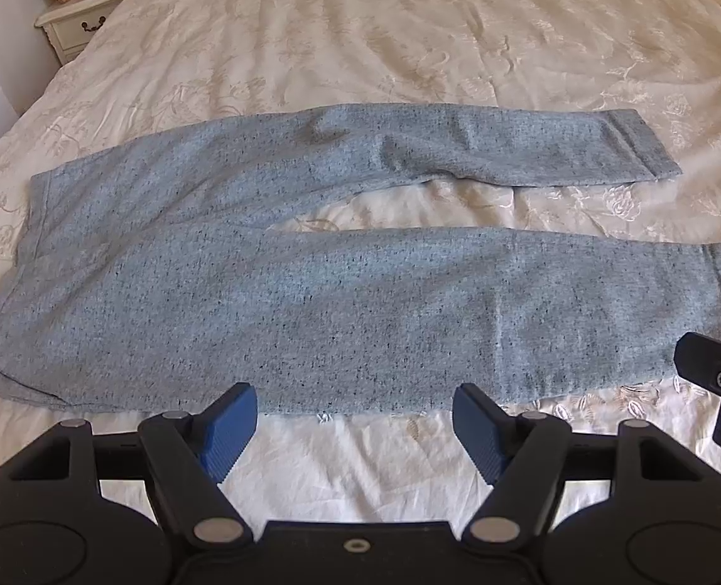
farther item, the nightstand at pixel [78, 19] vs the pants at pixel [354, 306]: the nightstand
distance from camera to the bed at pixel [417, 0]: 32.9 inches
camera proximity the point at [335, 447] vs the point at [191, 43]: the point at [335, 447]
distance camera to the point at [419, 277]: 17.7 inches
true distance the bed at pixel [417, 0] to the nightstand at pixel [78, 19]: 58.6 inches
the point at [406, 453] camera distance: 14.2 inches
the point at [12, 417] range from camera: 14.8 inches
